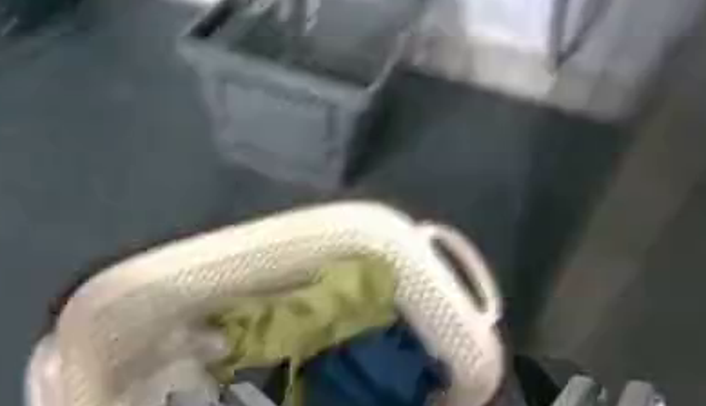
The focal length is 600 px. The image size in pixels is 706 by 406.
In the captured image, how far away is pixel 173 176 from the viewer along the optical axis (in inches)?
37.56

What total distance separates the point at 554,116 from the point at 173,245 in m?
0.762

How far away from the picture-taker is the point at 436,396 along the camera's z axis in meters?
0.623

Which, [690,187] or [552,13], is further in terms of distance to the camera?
[552,13]

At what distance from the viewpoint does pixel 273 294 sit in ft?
2.231

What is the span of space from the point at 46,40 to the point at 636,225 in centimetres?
114.0

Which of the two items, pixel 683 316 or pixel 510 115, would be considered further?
pixel 510 115

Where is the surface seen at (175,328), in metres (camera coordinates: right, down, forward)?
(-0.190, 0.136, 0.649)

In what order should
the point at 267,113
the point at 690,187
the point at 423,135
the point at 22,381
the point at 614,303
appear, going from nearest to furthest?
the point at 690,187 → the point at 614,303 → the point at 22,381 → the point at 267,113 → the point at 423,135

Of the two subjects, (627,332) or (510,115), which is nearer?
(627,332)

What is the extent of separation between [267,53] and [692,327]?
786 millimetres

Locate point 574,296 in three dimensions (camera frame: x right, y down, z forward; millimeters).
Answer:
(215, 91, 569)

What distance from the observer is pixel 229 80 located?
86.2 cm

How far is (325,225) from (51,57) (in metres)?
0.795

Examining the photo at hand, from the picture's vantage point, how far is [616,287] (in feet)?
1.763

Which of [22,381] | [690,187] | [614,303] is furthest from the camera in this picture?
[22,381]

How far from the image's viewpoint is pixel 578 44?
1.069 m

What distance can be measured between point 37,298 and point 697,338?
2.481 feet

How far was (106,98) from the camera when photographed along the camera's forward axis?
42.61 inches

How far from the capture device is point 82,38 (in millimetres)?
1216

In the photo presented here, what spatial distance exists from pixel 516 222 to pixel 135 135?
645mm

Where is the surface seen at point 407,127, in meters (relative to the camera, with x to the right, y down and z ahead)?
(0.102, -0.138, 1.111)

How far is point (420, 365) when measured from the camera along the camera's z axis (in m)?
0.633
